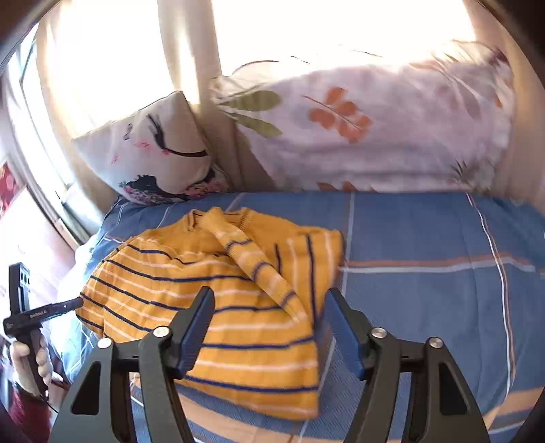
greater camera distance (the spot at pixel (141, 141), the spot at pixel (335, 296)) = the spot at pixel (141, 141)
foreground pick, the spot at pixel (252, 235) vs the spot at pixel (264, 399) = the spot at pixel (264, 399)
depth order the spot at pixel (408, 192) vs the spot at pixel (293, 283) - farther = the spot at pixel (408, 192)
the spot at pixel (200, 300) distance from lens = 9 centimetres
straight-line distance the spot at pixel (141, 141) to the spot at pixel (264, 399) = 40 centimetres
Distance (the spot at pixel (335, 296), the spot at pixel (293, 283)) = 10 centimetres
